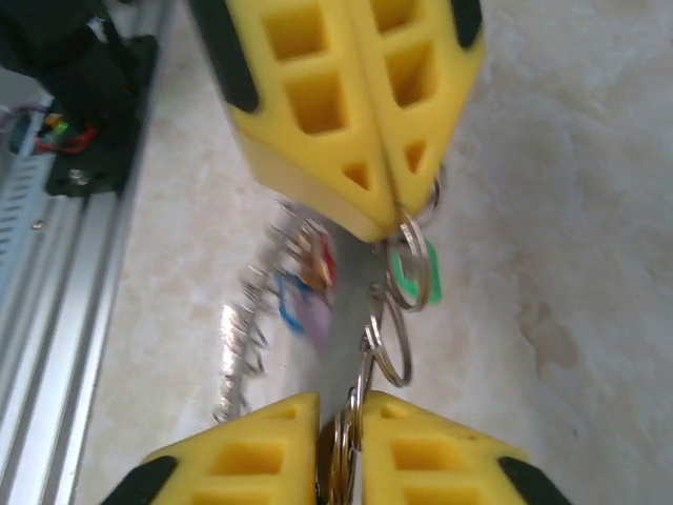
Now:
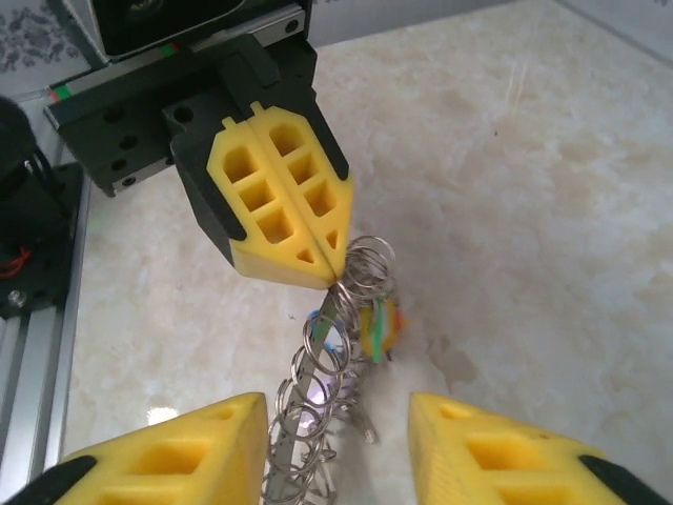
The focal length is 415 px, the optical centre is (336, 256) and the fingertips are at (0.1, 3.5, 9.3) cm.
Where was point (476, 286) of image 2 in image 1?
[602, 247]
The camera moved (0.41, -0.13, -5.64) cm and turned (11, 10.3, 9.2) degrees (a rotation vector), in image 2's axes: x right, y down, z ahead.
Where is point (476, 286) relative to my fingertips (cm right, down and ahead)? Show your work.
Same point in image 1: (602, 247)
Lens distortion: small
Without the rotation = (602, 247) rotated by (-11, -10.3, -9.2) degrees = (510, 291)
Disparity in x = 510 - 476 = 34 px
Pixels from centre = 510 - 336 = 174 px
Depth = (focal length × move right - pixels from centre × move ahead) / disparity = (415 × 0.41 - 174 × (-5.64)) / 34 = (170.15 - (-981.36)) / 34 = 1151.51 / 34 = 33.9 cm
Right of the camera = (x - centre x) × depth / focal length = (476 - 336) × 33.9 / 415 = 11.4 cm
Down from the camera = (y - centre y) × depth / focal length = (286 - 256) × 33.9 / 415 = 2.5 cm
From the fingertips = (right, down, depth) - fingertips = (11.4, 2.5, 33.9) - (0.1, 3.5, 9.3) = (11.3, -1.0, 24.6) cm
Is that point where the fingertips would close? no
